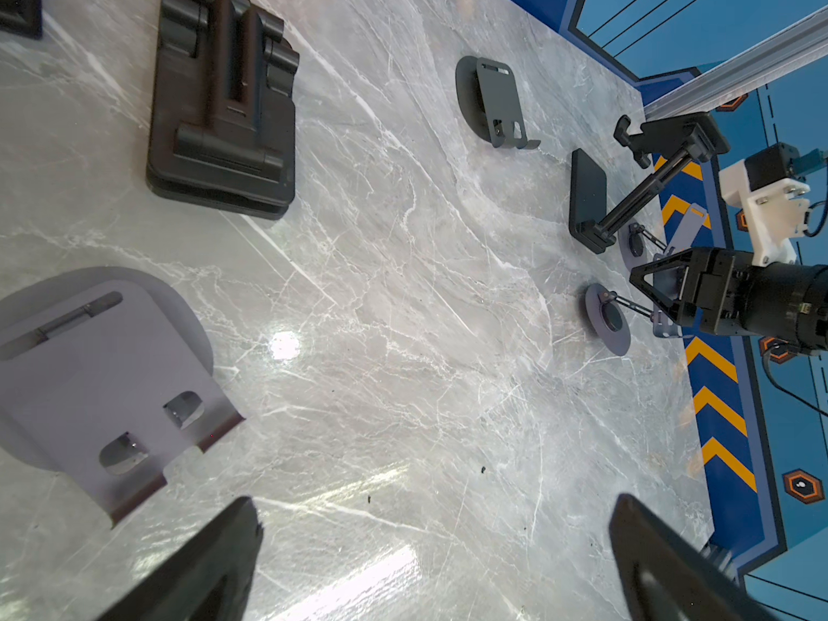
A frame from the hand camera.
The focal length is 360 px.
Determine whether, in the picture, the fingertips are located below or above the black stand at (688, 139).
below

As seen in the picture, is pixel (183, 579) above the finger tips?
no

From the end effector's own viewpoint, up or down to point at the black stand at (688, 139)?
up

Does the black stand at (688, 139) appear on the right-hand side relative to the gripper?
yes

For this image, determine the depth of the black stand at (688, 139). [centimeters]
36.3 cm

